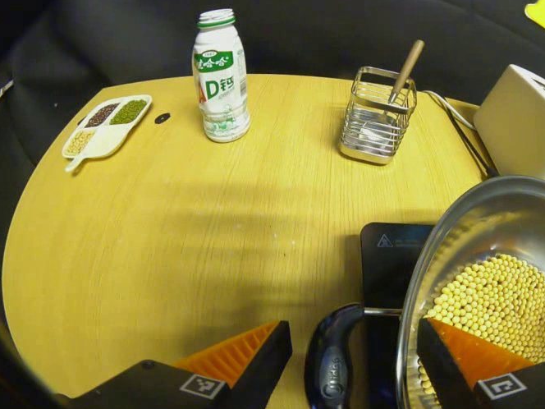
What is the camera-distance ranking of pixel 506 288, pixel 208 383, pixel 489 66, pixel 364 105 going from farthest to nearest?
1. pixel 489 66
2. pixel 364 105
3. pixel 506 288
4. pixel 208 383

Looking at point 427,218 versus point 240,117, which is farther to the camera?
point 240,117

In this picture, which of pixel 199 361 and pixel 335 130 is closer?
pixel 199 361

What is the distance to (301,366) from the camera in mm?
184

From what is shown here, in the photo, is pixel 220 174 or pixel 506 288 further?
pixel 220 174

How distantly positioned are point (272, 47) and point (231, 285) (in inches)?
19.82

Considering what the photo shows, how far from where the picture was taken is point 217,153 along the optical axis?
0.347 metres

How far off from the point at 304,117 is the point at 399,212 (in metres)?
0.221

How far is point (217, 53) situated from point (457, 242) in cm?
31.0

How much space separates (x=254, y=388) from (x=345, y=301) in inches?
5.94

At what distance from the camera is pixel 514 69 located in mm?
215

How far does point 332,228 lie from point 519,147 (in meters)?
0.290

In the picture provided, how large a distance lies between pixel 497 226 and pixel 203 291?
275mm

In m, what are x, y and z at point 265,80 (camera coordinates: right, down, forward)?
(-0.029, -0.270, 0.464)

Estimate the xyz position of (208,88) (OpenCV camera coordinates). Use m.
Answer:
(-0.085, -0.151, 0.278)

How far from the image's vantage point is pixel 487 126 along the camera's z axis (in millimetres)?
307

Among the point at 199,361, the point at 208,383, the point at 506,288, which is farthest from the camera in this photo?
the point at 506,288

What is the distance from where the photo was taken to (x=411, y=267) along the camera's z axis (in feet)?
0.577

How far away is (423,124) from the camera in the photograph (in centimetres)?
37.0

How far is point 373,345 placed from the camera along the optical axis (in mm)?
149

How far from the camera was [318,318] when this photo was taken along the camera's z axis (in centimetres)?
21.0

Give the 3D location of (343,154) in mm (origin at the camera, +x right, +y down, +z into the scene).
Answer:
(91, -75, 329)

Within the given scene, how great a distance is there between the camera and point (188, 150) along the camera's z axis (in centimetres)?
35.5
